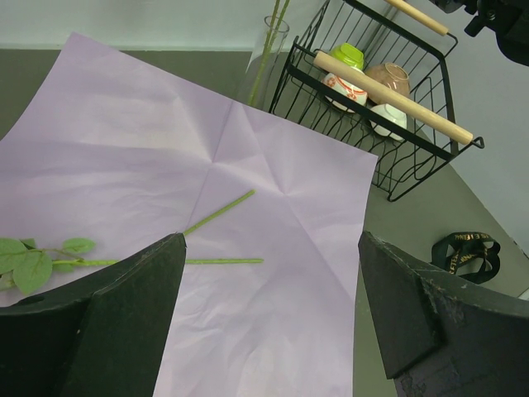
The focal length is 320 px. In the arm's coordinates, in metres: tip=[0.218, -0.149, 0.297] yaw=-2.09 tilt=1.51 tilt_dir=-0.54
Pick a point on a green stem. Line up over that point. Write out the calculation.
Green stem: at (250, 193)
Going straight down, the gripper lands at: (189, 354)
Gap right in the picture ≈ 0.061 m
Gap up in the picture ≈ 0.241 m
Picture right, in the arm's axes = (cos(yaw), sin(yaw)) = (cos(-2.09), sin(-2.09)) = (-0.496, -0.868)
Picture up, in the arm's axes = (-sin(yaw), cos(yaw)) = (0.868, -0.496)
Move = gap right · picture right + gap up · picture up = 0.061 · (-0.496, -0.868) + 0.241 · (0.868, -0.496) = (0.179, -0.172) m
Target = tip + move = (0.218, -0.149) + (0.179, -0.172) = (0.397, -0.321) m
Length of the move = √(0.179² + (-0.172)²) = 0.248 m
Lined up already (within 0.02 m)? 0.248 ≥ 0.02, so no
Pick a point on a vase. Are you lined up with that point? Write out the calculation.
Vase: at (252, 88)
Going straight down, the gripper lands at: (189, 354)
Gap right in the picture ≈ 0.024 m
Gap up in the picture ≈ 0.343 m
Picture right, in the arm's axes = (cos(yaw), sin(yaw)) = (cos(-2.09), sin(-2.09)) = (-0.496, -0.868)
Picture up, in the arm's axes = (-sin(yaw), cos(yaw)) = (0.868, -0.496)
Move = gap right · picture right + gap up · picture up = 0.024 · (-0.496, -0.868) + 0.343 · (0.868, -0.496) = (0.286, -0.191) m
Target = tip + move = (0.218, -0.149) + (0.286, -0.191) = (0.504, -0.340) m
Length of the move = √(0.286² + (-0.191)²) = 0.344 m
Lined up (within 0.02 m)? 0.344 ≥ 0.02, so no
